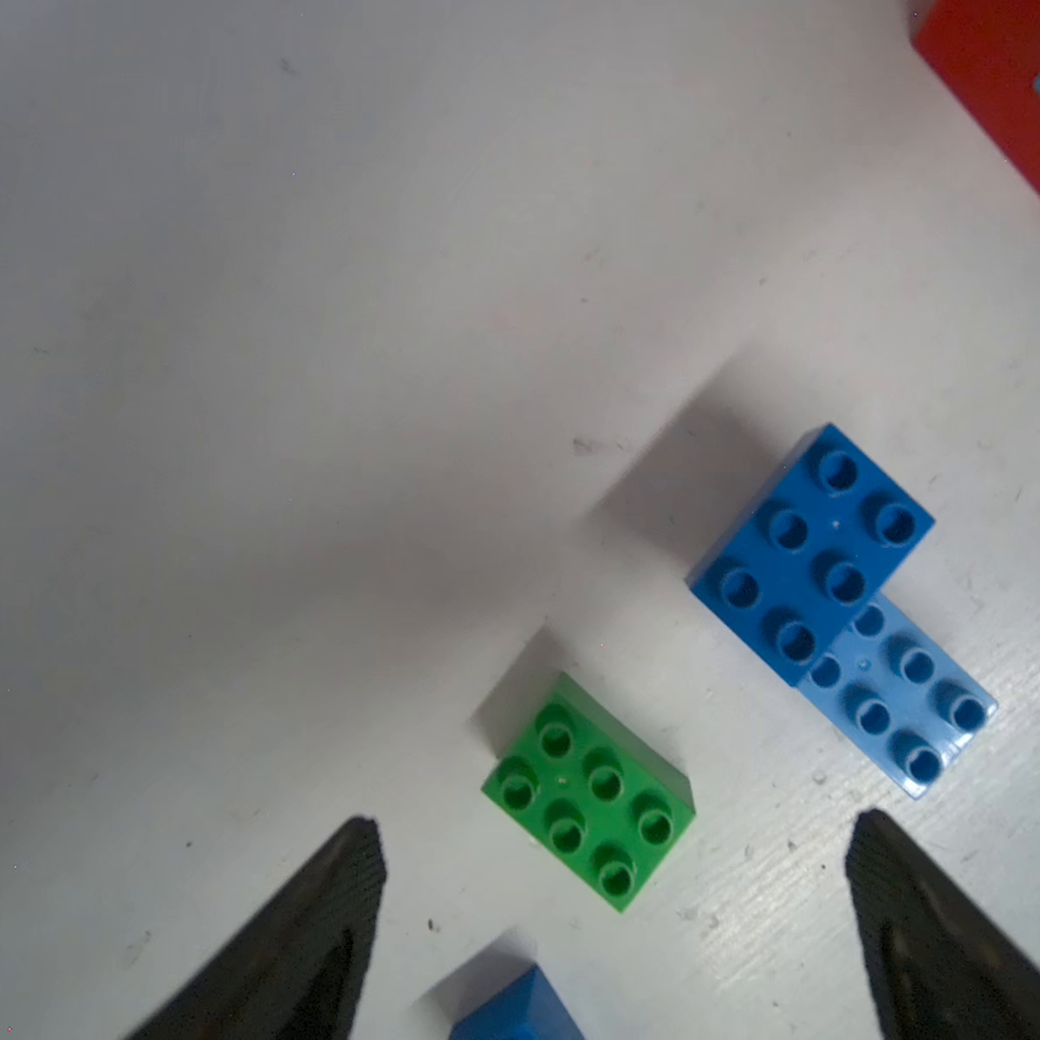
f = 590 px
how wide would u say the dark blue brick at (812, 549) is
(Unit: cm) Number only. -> 3.2
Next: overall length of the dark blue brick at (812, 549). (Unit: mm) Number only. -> 48
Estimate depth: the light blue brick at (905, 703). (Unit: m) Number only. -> 0.149
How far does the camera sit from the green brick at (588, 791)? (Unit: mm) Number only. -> 149
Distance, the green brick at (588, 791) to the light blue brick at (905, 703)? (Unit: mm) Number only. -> 84
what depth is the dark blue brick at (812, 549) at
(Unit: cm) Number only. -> 13.2
